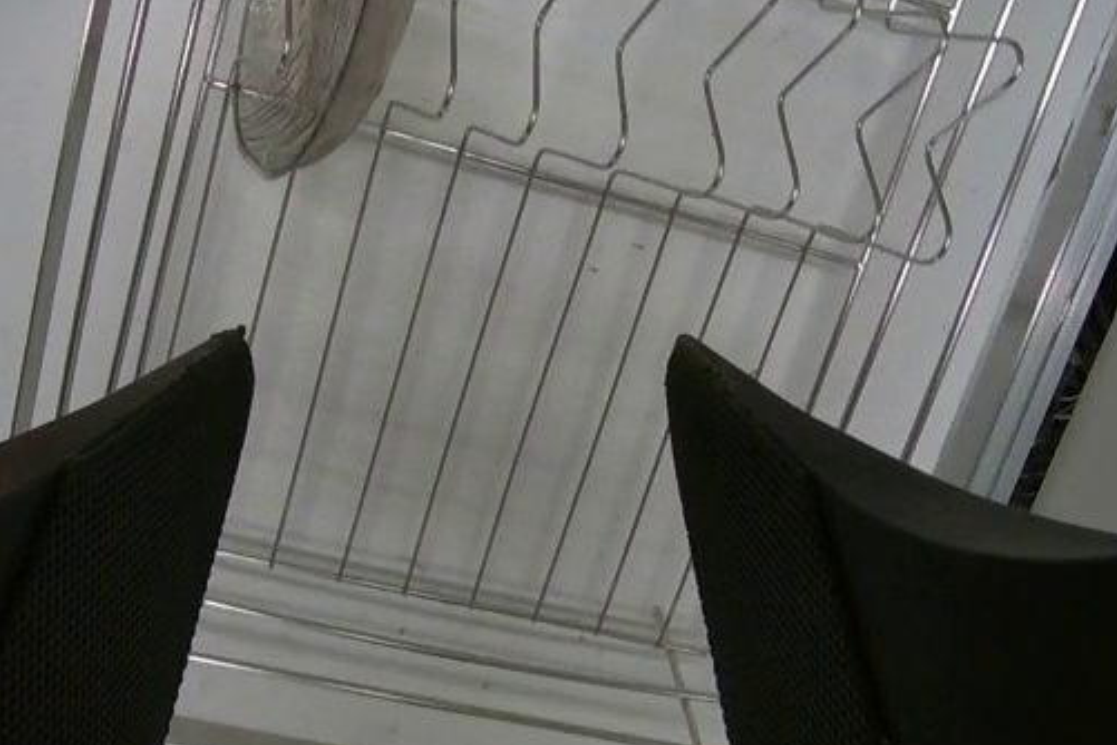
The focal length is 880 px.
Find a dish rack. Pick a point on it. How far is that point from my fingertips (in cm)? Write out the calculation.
Where the fingertips would meet: pixel (456, 353), depth ≈ 14.9 cm
Dish rack: pixel (743, 74), depth ≈ 37.1 cm
Ahead = object depth - fingertip depth = 37.1 - 14.9 = 22.2 cm
Right of the fingertips ≈ 11.3 cm
Down from the fingertips ≈ -9.4 cm
Total distance = √(ahead² + right² + down²) = √(22.2² + 11.3² + (-9.4)²) = 26.6 cm
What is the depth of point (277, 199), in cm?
36.7
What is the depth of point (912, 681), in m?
0.063
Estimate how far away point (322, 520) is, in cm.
40.1
